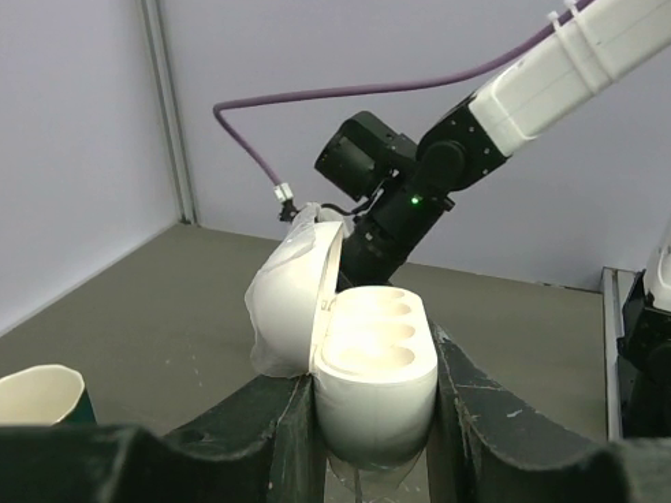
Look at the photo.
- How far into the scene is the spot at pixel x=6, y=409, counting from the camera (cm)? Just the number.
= 43.5
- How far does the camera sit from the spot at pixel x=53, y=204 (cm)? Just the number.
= 76.6
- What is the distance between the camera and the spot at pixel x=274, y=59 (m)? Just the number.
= 0.827
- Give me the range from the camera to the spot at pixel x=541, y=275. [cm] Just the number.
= 80.7
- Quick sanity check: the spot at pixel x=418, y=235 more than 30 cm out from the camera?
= Yes
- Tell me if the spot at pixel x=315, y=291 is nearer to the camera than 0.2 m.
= Yes
